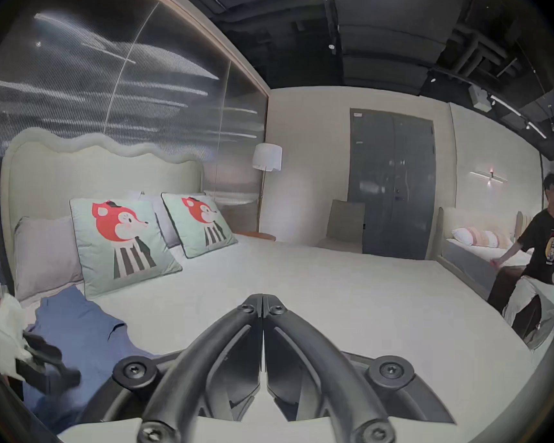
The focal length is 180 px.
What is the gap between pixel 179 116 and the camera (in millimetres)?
1218

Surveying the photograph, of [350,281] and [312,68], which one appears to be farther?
[312,68]

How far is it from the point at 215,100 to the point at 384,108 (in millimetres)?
2508

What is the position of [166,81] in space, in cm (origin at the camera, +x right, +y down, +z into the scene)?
(-85.8, -110.7, 98.9)

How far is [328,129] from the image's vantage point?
2571mm

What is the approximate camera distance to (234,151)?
6.874 feet

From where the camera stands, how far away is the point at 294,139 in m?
2.755

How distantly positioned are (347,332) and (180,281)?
1.961 ft

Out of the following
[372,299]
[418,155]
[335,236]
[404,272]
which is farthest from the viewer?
[418,155]

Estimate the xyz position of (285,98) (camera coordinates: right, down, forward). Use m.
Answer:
(0.163, -2.119, 2.714)

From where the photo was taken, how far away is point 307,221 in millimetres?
2835

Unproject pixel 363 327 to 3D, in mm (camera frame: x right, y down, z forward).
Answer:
(256, 310, 443)

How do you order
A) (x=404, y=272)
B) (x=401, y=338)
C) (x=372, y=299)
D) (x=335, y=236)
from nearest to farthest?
(x=401, y=338) < (x=372, y=299) < (x=404, y=272) < (x=335, y=236)

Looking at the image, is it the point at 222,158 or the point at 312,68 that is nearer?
the point at 222,158

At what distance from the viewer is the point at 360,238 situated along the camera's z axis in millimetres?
1751

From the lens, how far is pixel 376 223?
2528mm

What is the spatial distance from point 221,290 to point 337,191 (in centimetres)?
242.9

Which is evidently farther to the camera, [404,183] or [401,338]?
[404,183]

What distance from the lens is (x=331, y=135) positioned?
2571 millimetres

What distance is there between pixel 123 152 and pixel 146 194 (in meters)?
0.315

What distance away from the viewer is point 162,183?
3.637ft

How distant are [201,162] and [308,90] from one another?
2320mm

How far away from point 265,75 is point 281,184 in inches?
87.07
